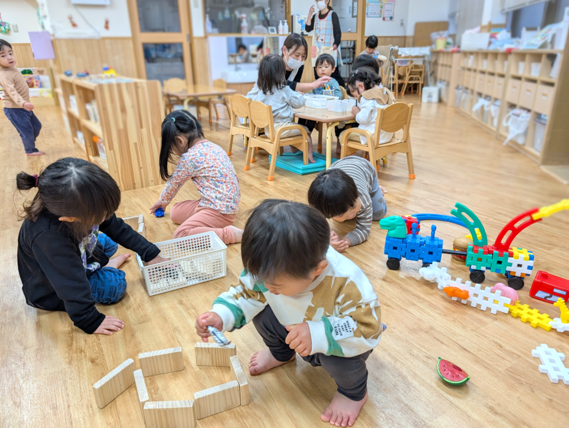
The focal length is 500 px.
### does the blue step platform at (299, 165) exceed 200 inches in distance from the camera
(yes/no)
No.

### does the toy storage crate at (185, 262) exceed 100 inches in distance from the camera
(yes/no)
No.

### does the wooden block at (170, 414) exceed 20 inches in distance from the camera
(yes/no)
Yes.

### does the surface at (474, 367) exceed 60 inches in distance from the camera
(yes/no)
No.

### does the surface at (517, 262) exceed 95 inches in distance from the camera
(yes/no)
No.

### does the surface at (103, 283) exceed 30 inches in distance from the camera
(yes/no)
Yes.

